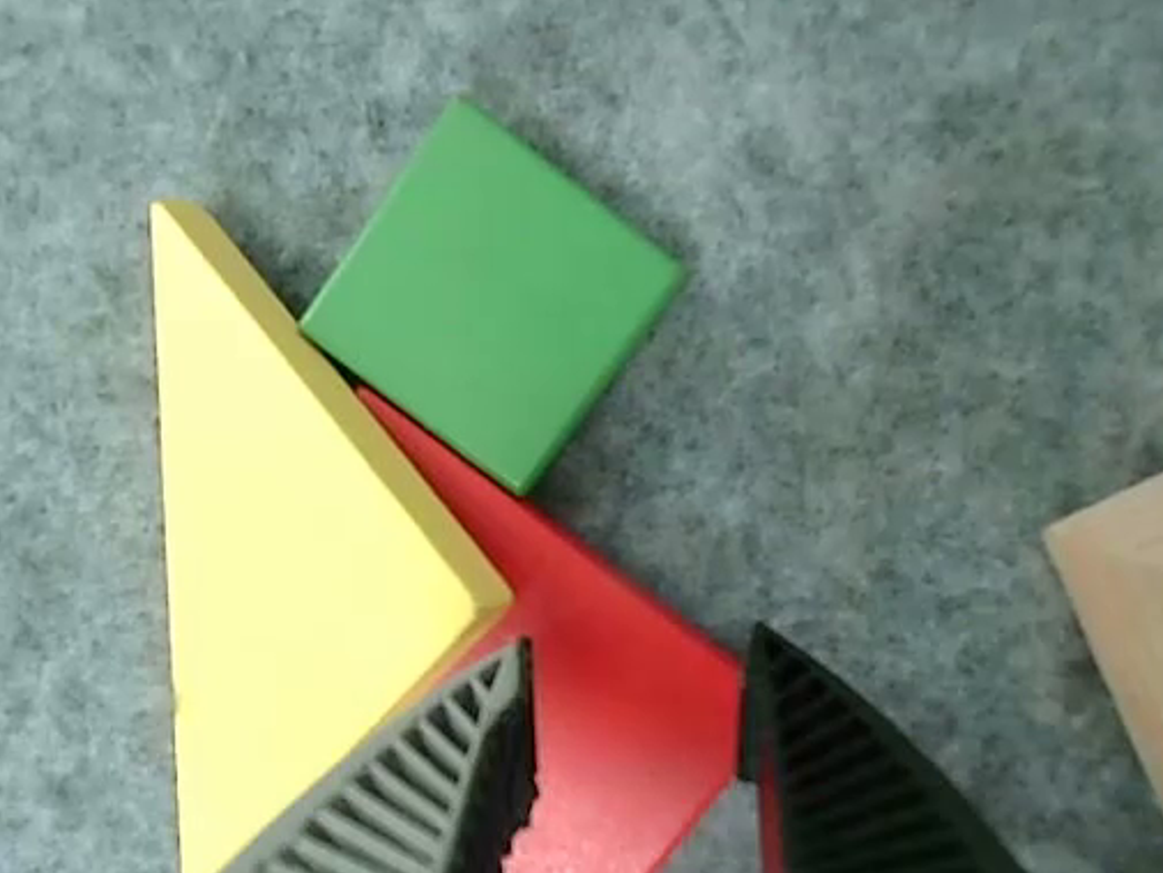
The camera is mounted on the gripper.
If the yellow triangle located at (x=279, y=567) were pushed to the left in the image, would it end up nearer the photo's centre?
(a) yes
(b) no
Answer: b
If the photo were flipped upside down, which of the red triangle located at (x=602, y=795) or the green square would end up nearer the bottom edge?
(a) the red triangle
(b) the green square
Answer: b
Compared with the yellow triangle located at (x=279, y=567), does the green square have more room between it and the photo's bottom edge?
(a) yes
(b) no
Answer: a
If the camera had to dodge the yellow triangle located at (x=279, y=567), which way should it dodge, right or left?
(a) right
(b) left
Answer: a
